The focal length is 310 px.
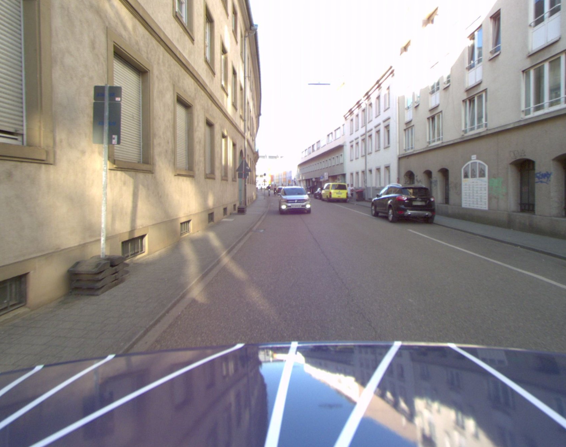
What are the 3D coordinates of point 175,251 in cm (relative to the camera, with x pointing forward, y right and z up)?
(785, -266, -67)

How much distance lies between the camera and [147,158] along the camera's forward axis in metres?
6.60

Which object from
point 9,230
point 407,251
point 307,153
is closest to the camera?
point 9,230

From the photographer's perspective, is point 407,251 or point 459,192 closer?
point 407,251

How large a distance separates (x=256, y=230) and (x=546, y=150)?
32.3 ft

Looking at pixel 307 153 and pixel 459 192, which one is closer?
pixel 459 192

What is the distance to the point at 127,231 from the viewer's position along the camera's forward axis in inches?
234

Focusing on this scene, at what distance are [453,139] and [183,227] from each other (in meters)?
12.2

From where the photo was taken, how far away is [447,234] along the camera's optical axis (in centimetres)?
1065

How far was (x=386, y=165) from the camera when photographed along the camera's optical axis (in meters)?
22.7

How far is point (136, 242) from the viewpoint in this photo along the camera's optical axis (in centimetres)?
633

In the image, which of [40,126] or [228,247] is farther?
[228,247]

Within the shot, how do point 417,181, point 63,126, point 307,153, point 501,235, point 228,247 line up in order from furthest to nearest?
point 307,153, point 417,181, point 501,235, point 228,247, point 63,126

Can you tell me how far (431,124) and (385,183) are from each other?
8.02 m

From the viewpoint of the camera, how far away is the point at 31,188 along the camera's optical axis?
379 centimetres

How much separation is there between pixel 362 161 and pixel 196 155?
2246 centimetres

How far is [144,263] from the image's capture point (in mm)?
6665

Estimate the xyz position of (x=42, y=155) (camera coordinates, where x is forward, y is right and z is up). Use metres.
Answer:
(3.88, -3.01, 0.87)

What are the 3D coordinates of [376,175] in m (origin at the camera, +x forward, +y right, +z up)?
(25.46, 7.99, 4.13)

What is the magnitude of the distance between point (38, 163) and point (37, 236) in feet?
2.95

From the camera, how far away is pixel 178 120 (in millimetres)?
8740

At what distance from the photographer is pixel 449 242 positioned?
359 inches

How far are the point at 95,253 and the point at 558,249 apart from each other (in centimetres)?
1034
